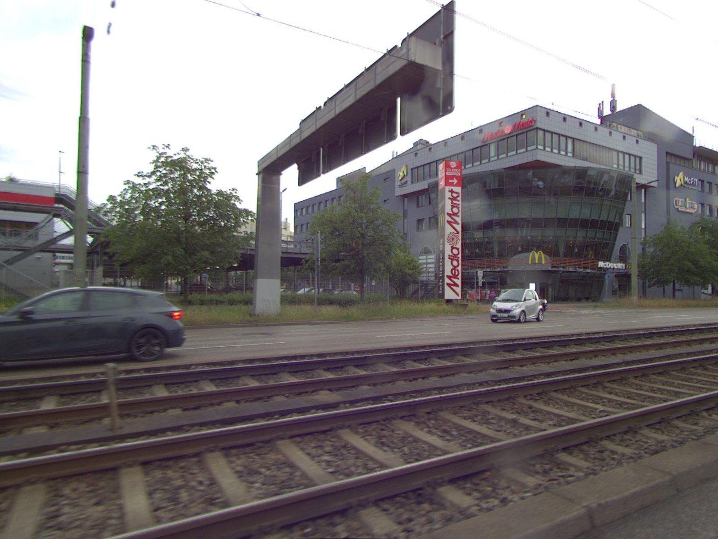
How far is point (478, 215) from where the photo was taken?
183 ft

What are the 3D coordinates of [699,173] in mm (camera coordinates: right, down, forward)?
(53688, -14562, 71267)

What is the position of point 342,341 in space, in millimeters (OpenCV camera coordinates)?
(-421, 1685, 10773)

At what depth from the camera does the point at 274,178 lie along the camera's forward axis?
67.4 ft

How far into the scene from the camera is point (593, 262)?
52.3 metres

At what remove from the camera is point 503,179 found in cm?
5358

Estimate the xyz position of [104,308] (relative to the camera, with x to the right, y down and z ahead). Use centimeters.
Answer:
(-475, 69, 812)

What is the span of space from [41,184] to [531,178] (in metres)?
51.4

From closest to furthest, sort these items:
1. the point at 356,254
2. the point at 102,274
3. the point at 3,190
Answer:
the point at 102,274
the point at 356,254
the point at 3,190

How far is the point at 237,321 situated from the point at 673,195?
7245 centimetres

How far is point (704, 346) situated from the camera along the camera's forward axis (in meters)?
10.1

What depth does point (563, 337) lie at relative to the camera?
11.6m

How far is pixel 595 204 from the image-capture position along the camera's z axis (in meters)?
55.2

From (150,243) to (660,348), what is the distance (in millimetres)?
17942

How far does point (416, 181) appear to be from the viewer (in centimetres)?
6549

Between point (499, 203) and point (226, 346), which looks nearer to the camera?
point (226, 346)

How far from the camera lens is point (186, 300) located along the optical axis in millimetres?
9179

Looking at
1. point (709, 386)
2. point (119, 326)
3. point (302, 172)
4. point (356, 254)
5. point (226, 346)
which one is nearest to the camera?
point (709, 386)

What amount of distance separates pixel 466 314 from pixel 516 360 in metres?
15.6

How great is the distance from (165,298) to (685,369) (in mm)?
9737

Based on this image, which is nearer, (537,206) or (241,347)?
(241,347)

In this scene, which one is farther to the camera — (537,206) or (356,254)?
(537,206)

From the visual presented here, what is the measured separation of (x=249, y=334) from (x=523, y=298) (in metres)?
13.4
